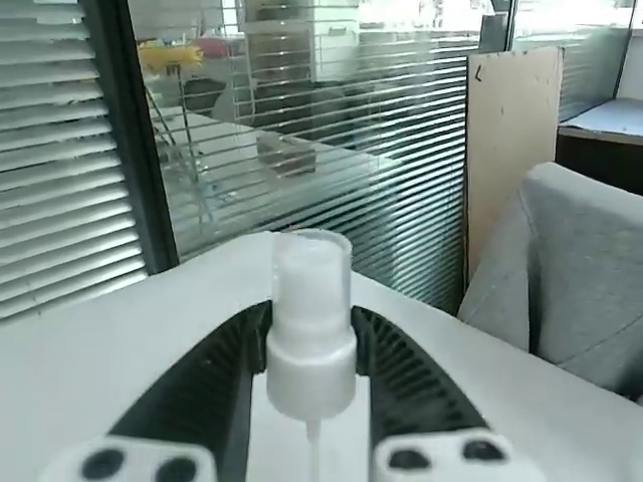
What's the depth of pixel (546, 80) in this frame? [m] Roughly is fine. About 1.23 metres.
Camera distance of pixel (618, 401)? [m] Roughly is fine. About 0.43 metres.
In this image, which is closer: pixel (258, 73) or pixel (364, 121)? Pixel (258, 73).
Okay, pixel (179, 424) versus pixel (327, 131): which one's closer to the camera? Pixel (179, 424).
How far into the scene is pixel (247, 46), counting from the camera? [m] Roughly is fine. About 0.70 metres.
I'm wondering how far pixel (258, 73) is from pixel (546, 80). [m] Roughly is fine. About 0.87 metres.
